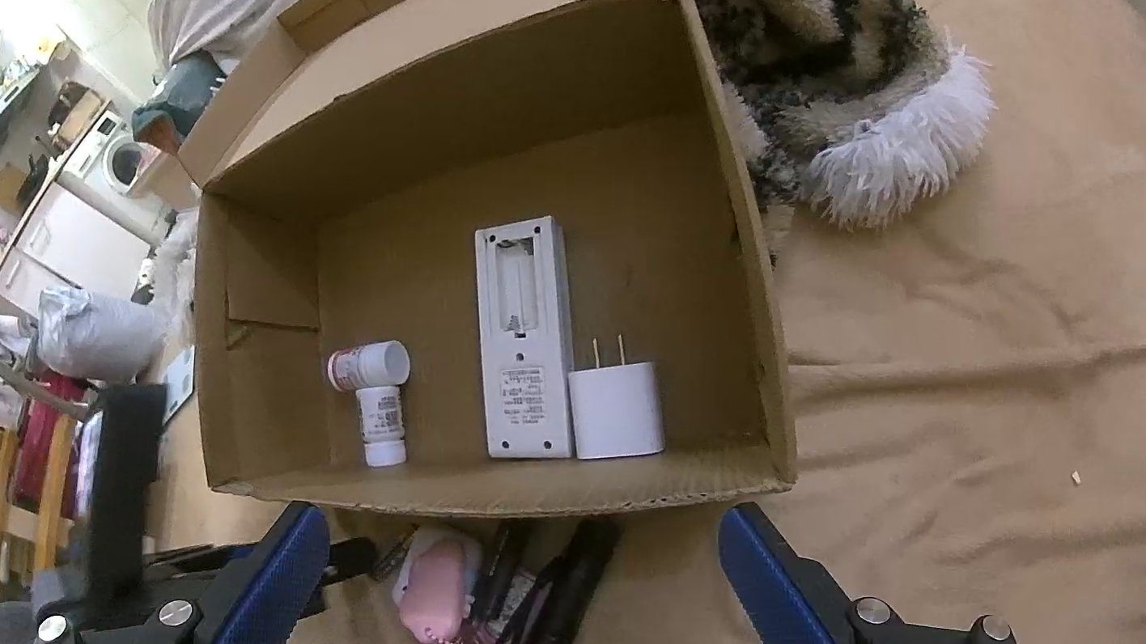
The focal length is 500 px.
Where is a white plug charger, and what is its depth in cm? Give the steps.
Position in the image: (616, 413)
Edges: (570, 402), (657, 391)
Span in the image = sqrt((657 - 570)**2 + (402 - 391)**2) = 88 px
Actual span ~ 4.0 cm
Depth = focal length * actual span / span in the image = 500 * 4.0 / 88 = 22.7 cm
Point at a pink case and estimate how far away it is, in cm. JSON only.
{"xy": [439, 581], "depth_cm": 21.2}
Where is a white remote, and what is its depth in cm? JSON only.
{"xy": [522, 342], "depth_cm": 24.7}
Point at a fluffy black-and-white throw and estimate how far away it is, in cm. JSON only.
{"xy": [813, 51], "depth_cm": 22.1}
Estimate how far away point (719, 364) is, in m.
0.224
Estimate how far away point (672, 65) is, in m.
0.189
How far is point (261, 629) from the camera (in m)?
0.073
